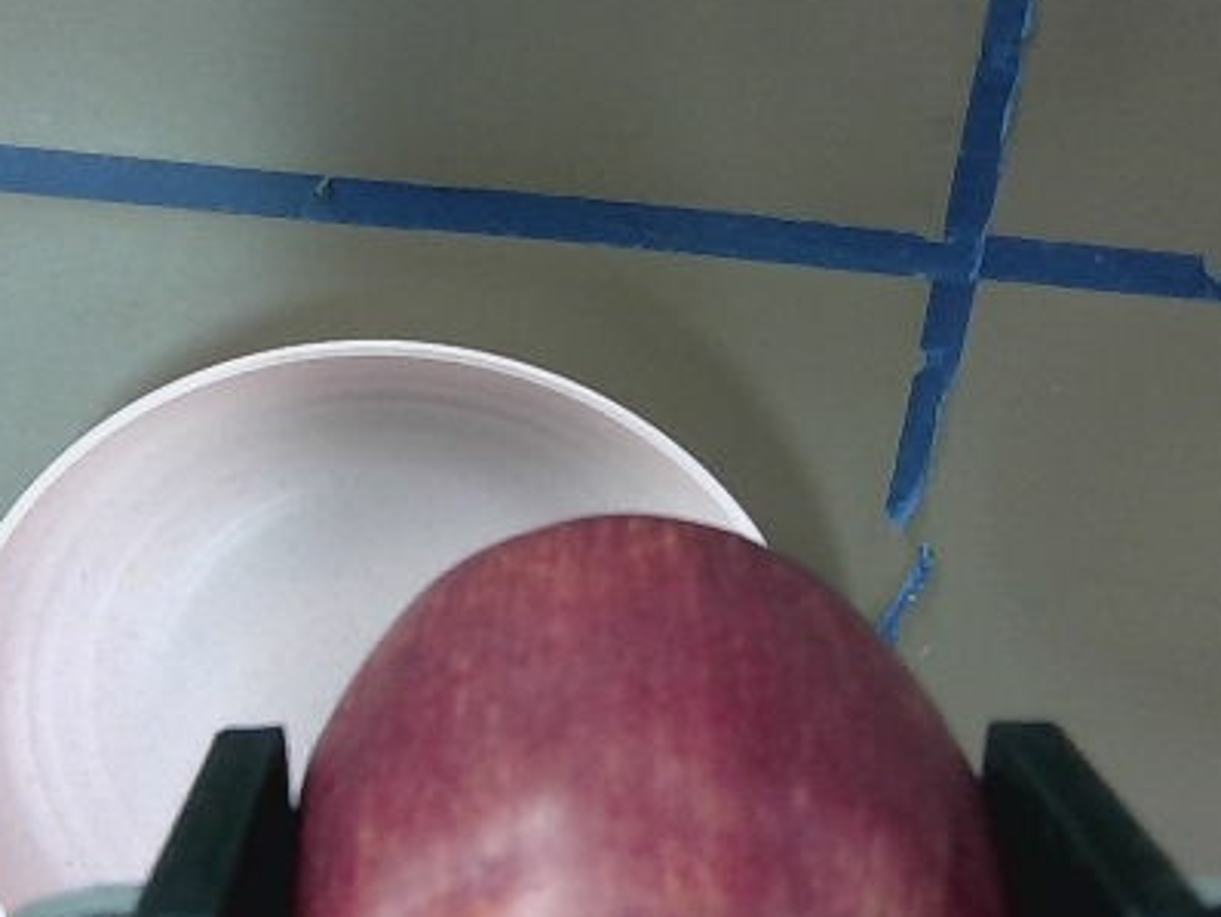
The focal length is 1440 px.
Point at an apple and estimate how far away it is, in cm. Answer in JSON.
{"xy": [651, 912], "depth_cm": 10.6}
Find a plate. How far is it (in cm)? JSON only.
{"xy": [210, 559], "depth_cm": 32.7}
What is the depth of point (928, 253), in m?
0.313
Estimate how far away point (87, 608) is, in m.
0.326
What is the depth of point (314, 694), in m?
0.338
